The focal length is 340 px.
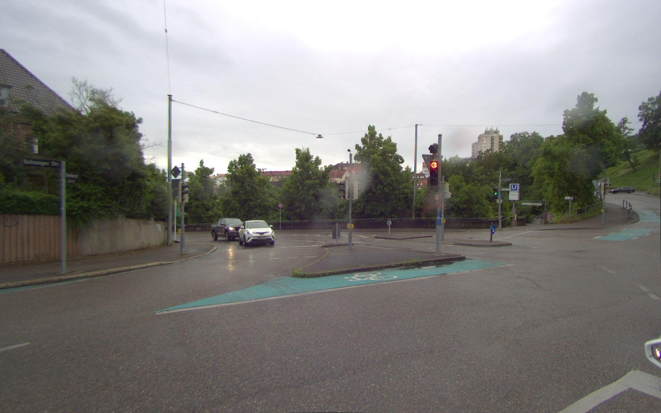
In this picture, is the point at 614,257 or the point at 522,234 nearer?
the point at 614,257

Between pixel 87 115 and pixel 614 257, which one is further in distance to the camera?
pixel 87 115

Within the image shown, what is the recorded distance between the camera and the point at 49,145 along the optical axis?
1237 cm

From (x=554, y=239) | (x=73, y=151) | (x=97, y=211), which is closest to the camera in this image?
(x=73, y=151)

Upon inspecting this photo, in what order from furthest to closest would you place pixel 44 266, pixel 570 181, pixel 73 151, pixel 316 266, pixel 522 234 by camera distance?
pixel 570 181 → pixel 522 234 → pixel 73 151 → pixel 44 266 → pixel 316 266

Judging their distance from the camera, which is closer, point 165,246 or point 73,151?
point 73,151

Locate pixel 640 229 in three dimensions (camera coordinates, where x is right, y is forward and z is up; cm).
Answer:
(1809, 1997, -113)

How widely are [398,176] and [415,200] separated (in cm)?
331

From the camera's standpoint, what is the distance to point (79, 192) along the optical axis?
13.0 meters

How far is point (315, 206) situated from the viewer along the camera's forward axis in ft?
129

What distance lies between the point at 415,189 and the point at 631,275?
2535 centimetres

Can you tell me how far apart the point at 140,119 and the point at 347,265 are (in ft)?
44.3

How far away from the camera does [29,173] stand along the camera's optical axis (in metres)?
19.9

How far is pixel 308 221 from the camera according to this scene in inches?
1515

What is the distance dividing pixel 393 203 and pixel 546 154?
1643 centimetres

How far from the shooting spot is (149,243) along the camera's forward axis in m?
18.4

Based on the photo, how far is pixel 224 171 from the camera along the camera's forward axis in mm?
44004

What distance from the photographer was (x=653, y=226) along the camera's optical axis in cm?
2069

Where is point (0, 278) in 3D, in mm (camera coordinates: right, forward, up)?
(-7790, 7935, -1563)

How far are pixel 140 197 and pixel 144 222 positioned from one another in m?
1.86

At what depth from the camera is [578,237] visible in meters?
16.7

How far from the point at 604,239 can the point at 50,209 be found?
23113mm

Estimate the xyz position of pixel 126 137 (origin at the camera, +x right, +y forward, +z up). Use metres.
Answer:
(-8.99, 14.74, 2.99)
